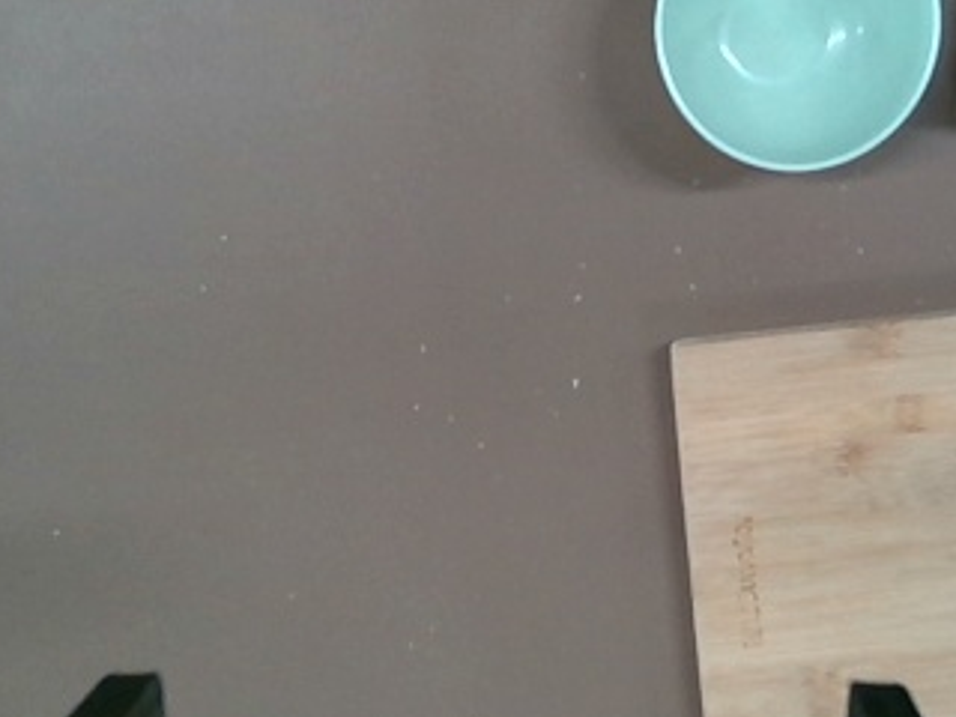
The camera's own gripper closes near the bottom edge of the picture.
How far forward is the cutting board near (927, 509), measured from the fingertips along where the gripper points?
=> 15.1 in.
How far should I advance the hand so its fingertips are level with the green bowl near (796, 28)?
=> 14.6 in.
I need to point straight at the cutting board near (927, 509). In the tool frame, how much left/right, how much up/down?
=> Right 6.9 in, down 3.6 in.
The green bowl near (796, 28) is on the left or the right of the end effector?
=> Right.
